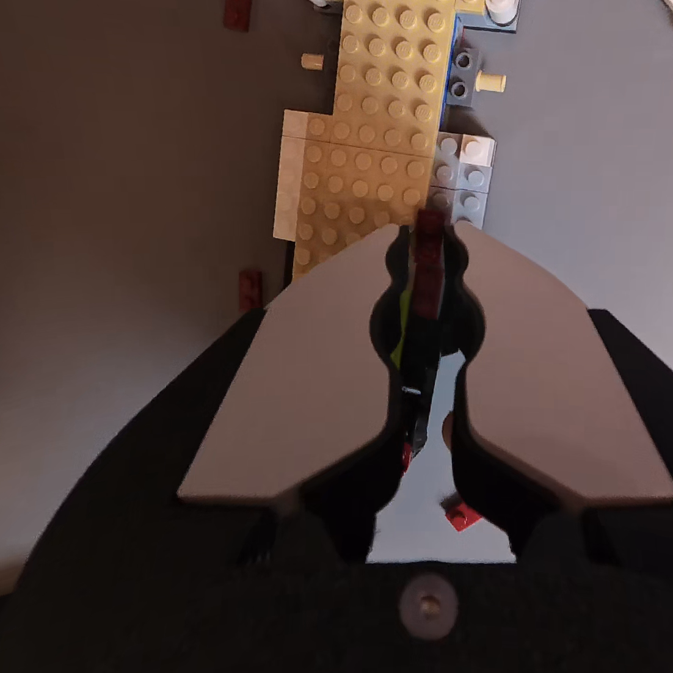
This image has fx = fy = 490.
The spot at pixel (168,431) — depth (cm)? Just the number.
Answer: 8.1
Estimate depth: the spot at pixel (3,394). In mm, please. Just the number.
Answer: 265
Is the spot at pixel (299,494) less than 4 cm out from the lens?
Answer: No
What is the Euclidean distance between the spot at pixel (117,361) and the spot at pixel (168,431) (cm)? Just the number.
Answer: 16.5
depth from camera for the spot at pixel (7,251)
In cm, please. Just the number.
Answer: 23.8
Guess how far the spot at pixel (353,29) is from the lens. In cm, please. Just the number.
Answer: 13.0
